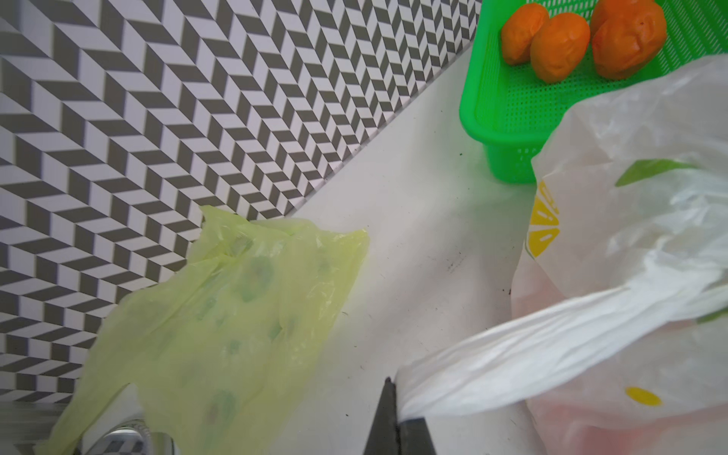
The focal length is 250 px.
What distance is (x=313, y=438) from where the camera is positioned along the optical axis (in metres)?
0.263

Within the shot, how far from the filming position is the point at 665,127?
120mm

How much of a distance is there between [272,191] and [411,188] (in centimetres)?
24.3

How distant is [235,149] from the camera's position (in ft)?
1.225

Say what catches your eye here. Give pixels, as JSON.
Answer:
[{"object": "white strip", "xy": [531, 354]}]

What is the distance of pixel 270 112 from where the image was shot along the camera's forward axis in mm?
378

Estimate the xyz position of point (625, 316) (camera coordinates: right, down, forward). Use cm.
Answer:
(6.9, 1.9, 7.4)

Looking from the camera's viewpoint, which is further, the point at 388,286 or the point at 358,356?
the point at 388,286

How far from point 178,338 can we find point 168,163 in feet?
0.741

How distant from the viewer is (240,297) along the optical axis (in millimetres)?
365

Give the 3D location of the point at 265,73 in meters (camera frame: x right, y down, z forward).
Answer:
(-0.167, -0.221, 0.351)

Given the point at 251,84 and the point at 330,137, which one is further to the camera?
the point at 330,137

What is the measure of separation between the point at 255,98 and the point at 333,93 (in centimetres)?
12.5

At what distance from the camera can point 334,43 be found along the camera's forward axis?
38.7 cm

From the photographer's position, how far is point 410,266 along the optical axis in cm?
32.4

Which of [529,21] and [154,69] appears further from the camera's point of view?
[529,21]

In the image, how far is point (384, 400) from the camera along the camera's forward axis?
0.080 meters

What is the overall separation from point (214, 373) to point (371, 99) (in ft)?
1.559
